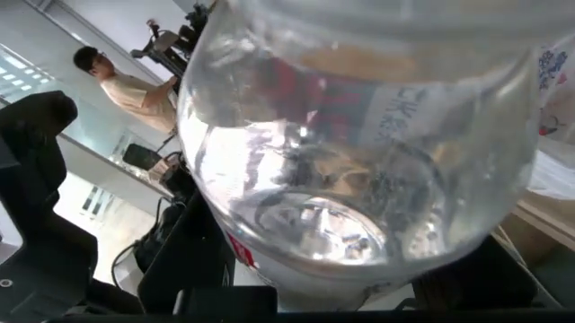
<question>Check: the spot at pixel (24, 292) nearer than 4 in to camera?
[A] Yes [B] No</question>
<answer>[B]</answer>
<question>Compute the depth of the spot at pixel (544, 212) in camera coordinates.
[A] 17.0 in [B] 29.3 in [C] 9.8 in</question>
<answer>[A]</answer>
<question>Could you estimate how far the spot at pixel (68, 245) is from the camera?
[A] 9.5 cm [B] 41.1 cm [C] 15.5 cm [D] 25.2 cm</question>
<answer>[D]</answer>
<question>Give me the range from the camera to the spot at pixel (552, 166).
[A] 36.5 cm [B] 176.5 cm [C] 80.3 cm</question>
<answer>[A]</answer>
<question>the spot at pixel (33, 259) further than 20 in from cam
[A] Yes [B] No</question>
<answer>[B]</answer>
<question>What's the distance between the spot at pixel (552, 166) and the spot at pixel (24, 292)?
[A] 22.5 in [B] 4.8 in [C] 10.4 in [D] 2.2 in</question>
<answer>[A]</answer>
